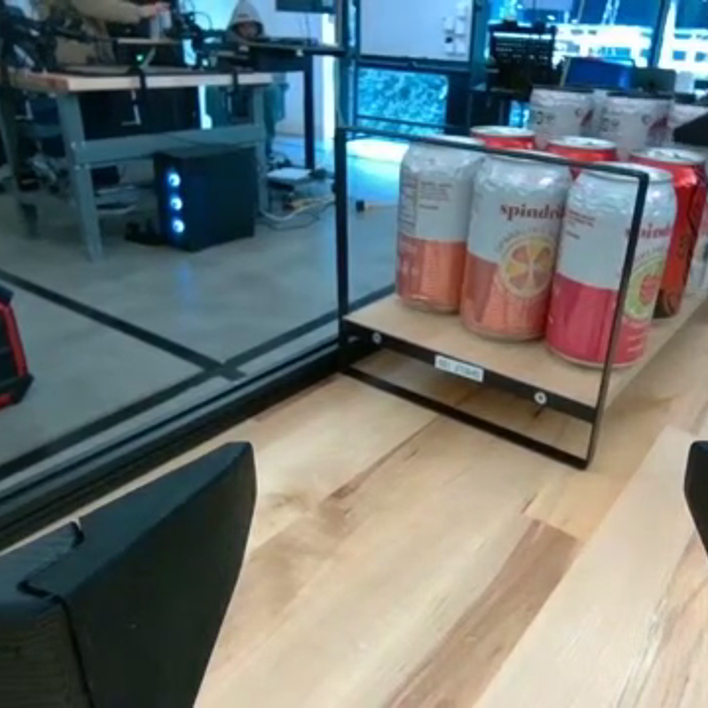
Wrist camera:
Is the claw right of the red can near 689,164?
Answer: No.
Gripper should close in on the red can near 689,164. Down or up in the image?
Answer: Up.
Versus the red can near 689,164, is the white Spindrift can near 439,168 further right or further left in the image?
Answer: Left.
In which vertical direction within the image would the gripper move away from the white Spindrift can near 439,168?
Answer: Down.
